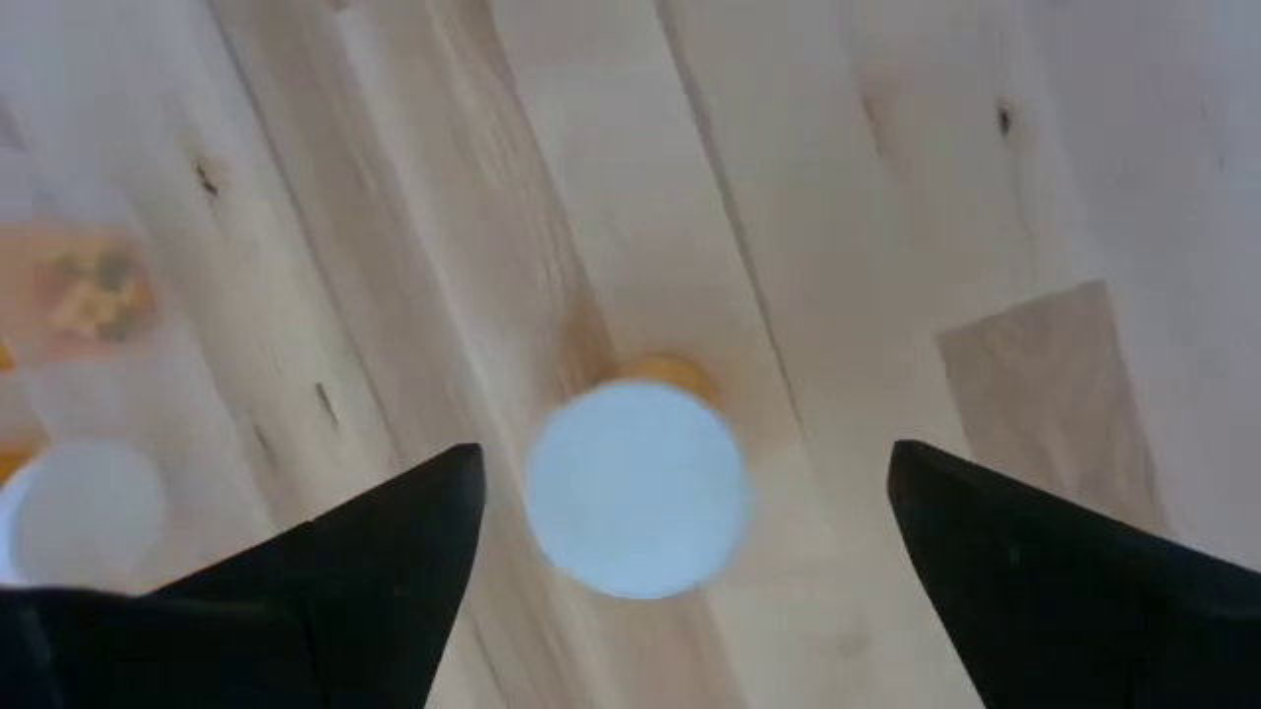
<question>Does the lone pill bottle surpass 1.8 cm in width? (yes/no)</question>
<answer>yes</answer>
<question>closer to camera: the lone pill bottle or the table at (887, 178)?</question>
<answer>the lone pill bottle</answer>
